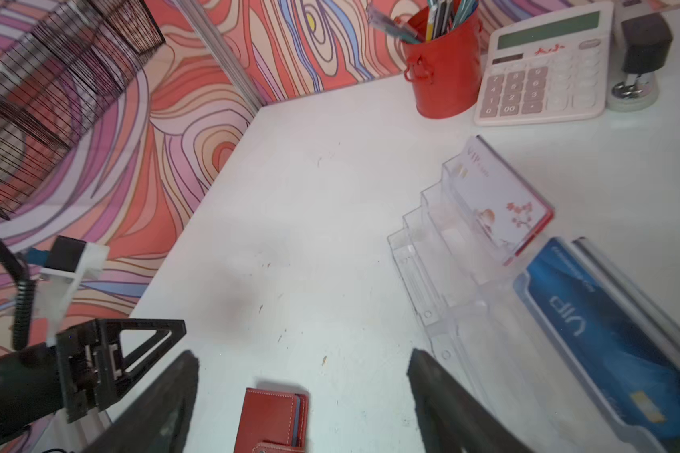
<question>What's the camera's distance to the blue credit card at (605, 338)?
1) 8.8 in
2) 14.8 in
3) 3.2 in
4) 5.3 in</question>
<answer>4</answer>
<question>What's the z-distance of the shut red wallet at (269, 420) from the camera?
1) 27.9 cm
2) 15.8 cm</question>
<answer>1</answer>
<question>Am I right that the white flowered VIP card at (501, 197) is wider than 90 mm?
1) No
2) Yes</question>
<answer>1</answer>
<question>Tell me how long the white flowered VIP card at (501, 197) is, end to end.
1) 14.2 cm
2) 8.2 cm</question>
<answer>2</answer>
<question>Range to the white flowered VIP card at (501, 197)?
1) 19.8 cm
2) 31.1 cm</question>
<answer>1</answer>
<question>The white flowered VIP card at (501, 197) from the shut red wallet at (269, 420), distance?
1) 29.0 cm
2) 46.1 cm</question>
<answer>1</answer>
